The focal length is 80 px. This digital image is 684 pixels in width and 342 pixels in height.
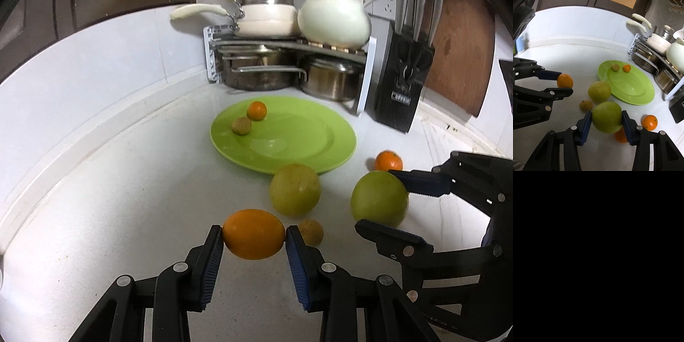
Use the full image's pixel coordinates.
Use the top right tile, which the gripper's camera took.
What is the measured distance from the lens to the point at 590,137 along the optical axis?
0.438 feet

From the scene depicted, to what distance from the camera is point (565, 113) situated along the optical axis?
15.8 centimetres

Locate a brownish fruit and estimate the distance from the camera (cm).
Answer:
[586,105], 15.9 cm

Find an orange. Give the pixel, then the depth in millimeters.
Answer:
(620, 137), 118 millimeters

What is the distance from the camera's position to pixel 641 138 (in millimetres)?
51

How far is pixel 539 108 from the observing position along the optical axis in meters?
0.064

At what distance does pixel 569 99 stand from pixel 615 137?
0.436ft

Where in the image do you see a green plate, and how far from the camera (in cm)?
(631,92), 24.2 cm

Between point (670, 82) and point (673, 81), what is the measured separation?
0.058 ft

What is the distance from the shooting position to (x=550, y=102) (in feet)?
0.283

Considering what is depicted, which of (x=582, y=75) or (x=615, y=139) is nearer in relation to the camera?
(x=615, y=139)

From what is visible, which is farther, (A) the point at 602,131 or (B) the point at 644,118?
(B) the point at 644,118

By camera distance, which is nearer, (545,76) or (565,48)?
(545,76)

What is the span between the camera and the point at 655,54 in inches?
11.26

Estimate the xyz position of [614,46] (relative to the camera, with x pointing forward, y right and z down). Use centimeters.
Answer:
(48.1, 9.6, -25.5)

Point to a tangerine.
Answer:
[650, 122]

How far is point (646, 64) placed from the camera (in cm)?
37.0

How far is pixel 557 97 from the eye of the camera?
105mm

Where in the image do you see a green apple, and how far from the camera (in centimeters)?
(606, 117), 9.5 centimeters

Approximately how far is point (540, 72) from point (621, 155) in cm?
21.8

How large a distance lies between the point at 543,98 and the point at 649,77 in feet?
1.428

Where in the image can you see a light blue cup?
(520, 43)

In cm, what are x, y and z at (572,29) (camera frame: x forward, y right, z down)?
(37.9, -16.0, -32.8)
